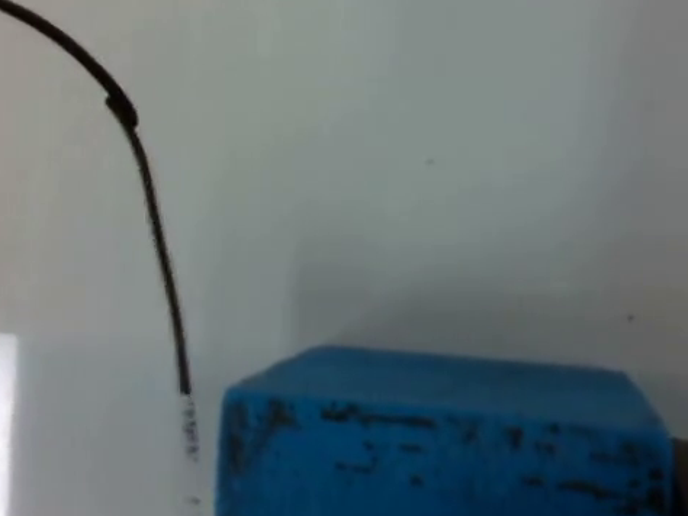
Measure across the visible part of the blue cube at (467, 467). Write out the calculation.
True size ~ 4.9 cm
Edges: (218, 467), (672, 467)
Size in the image = 672 - 218 = 454 px
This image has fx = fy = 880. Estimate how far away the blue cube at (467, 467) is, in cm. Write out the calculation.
Distance = focal length * true size / size in the image = 880 * 4.9 / 454 = 9.5 cm
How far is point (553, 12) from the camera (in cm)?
14.4
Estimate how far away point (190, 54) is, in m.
0.155
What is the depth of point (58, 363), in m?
0.160
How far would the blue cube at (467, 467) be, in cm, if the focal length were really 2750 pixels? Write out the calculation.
Distance = focal length * true size / size in the image = 2750 * 4.9 / 454 = 29.7 cm
